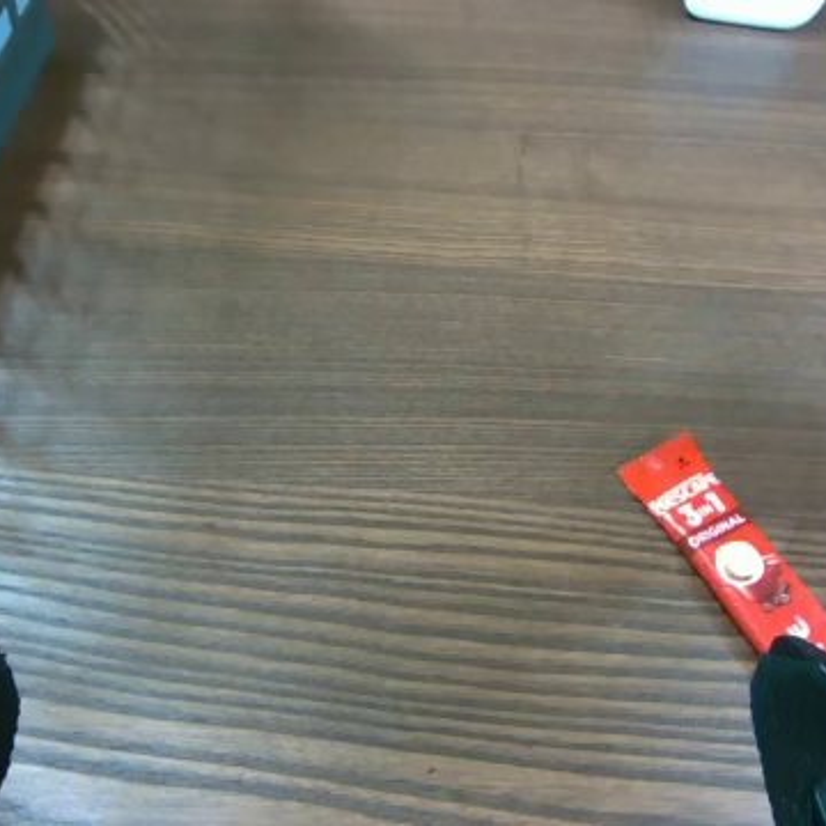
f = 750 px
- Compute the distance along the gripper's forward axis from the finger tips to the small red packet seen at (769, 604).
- About 13.4 cm.
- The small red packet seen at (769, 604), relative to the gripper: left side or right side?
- Right.
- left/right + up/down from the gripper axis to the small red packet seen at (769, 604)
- 13.5 cm right; 10.3 cm down.
